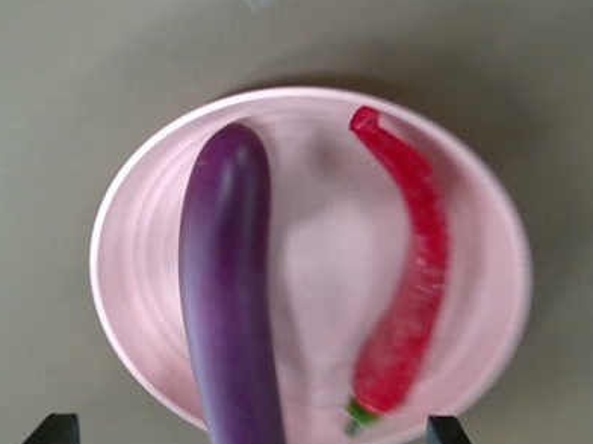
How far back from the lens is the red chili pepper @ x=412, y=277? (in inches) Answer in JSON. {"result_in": 10.4}
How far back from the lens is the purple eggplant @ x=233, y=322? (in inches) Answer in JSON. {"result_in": 10.1}
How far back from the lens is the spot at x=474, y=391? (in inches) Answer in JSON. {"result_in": 11.3}
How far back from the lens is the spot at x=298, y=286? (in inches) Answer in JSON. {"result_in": 11.4}
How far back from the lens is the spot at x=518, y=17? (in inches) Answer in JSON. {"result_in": 9.1}
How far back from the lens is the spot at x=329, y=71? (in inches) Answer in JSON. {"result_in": 9.7}
